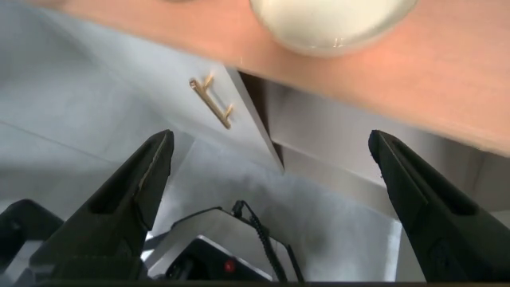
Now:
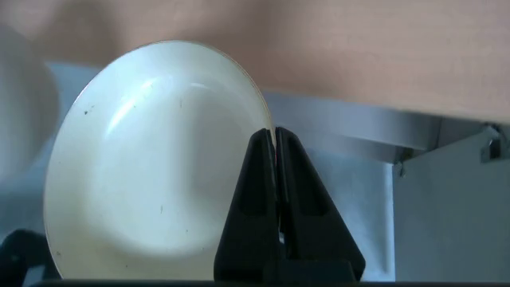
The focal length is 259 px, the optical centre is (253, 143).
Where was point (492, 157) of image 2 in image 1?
out of view
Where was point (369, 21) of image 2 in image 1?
[459, 42]
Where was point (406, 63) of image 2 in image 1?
[498, 90]
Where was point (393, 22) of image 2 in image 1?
[486, 48]
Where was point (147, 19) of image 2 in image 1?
out of view
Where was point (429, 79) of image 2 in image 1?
out of view
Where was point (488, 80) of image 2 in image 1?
out of view
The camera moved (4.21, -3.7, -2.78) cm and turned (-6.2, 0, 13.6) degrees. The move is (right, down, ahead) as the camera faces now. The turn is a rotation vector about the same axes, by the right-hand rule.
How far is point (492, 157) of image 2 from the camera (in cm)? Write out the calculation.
In image 1: out of view, so can't triangulate
Depth by eye ≈ 31.1 cm
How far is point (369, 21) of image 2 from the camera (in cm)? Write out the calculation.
In image 1: (459, 42)
Lens distortion: small
Without the rotation = (459, 42) rotated by (6.2, 0, -13.6) degrees = (437, -41)
Disparity in x = 437 - 369 = 68 px
Pixels from centre = 437 - 253 = 184 px
Depth = (focal length × move right - pixels from centre × move ahead) / disparity = (259 × 4.21 - 184 × (-2.78)) / 68 = (1090.39 - (-511.52)) / 68 = 1601.91 / 68 = 23.6 cm
